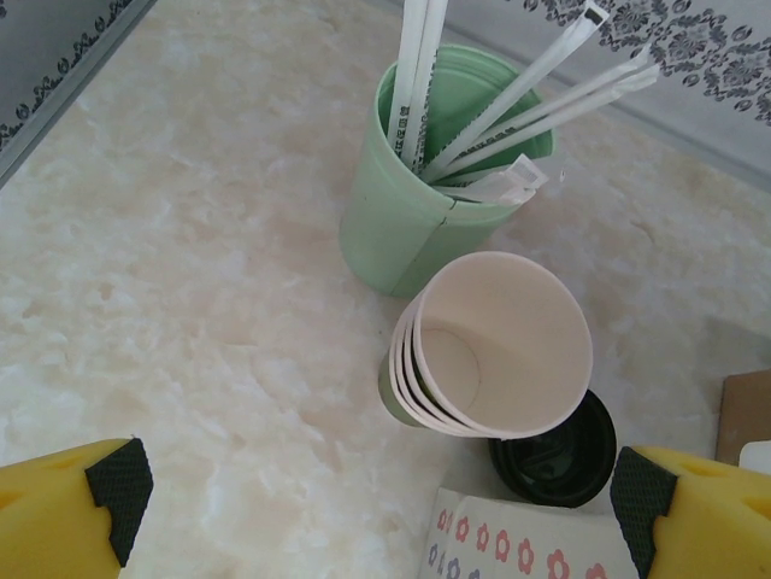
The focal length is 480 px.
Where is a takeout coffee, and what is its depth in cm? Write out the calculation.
Position in the image: (553, 452)
Edge pixels: (507, 486), (614, 433)
Size in pixels = sqrt((614 - 507)**2 + (486 - 433)**2) = 119 px
Actual size ~ 8.8 cm
Distance = focal length * actual size / size in pixels = 480 * 8.8 / 119 = 35.5 cm
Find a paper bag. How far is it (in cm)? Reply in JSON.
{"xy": [518, 549], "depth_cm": 20.8}
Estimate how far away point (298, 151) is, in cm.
41.1
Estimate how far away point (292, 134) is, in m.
0.416
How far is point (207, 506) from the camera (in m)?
0.312
